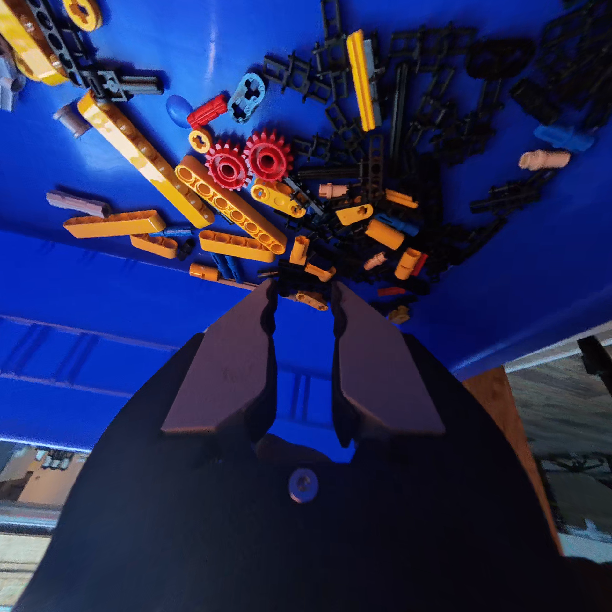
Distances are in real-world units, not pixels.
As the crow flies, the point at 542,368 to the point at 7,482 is 320.2 inches.
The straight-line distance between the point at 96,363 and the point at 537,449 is 204.5 inches.
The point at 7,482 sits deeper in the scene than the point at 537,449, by 42.5 inches.
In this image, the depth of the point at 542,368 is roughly 71.3 inches.
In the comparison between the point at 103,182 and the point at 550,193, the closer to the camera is the point at 550,193.
